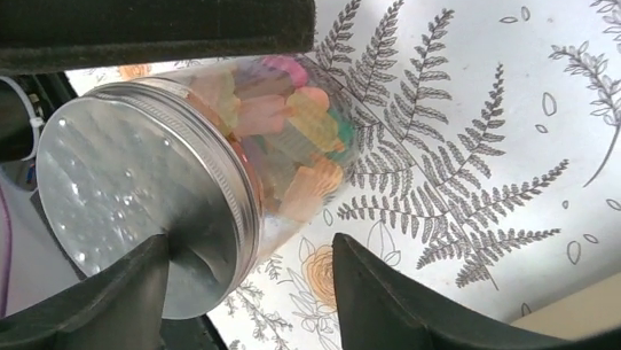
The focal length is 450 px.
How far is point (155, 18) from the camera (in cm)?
8.5
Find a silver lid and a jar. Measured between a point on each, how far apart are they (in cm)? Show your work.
Silver lid: at (135, 165), depth ~ 14.2 cm
Jar: at (220, 156), depth ~ 13.8 cm
Offset across the image ~ 2.7 cm
Depth offset = 14.2 - 13.8 = 0.4 cm
Distance = sqrt(offset across the image**2 + depth offset**2) = sqrt(2.7**2 + 0.4**2) = 2.7 cm
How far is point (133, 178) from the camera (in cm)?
14.5
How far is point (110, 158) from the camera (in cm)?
14.6
